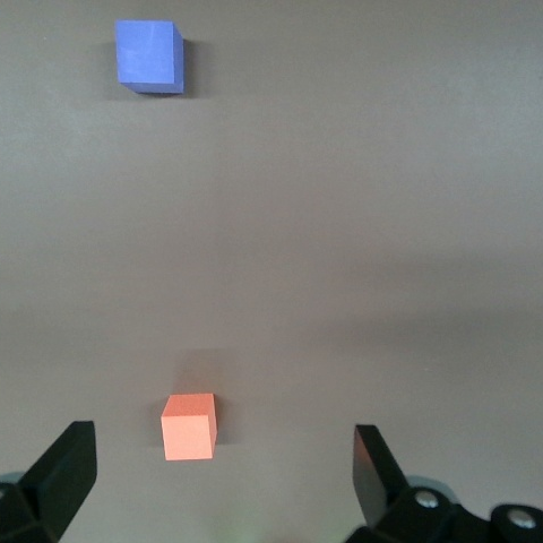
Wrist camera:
By how much, and which way, is the blue block at (149, 45) off to the side of the gripper? Use mm. No need to be exact. Answer in JSON. Use signs: + is right.
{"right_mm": -98}
What is the forward (approach-axis) distance from the jaw tips to the orange block at (188, 417)? Use mm. No need to be exact. Answer in JSON.
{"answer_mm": 371}
Lateral offset direction of the orange block at (188, 417) relative to the TCP: left or right? Answer in JSON.
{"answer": "left"}
on the wrist cam picture how far up or down is the blue block at (149, 45) from where the fingers aim
Use mm. No need to be exact. Answer in JSON. Positive means up.
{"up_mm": 261}
What is the remaining forward travel for the fingers to reach the blue block at (149, 45)? Use mm. No need to be exact. Answer in JSON.
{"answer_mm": 322}
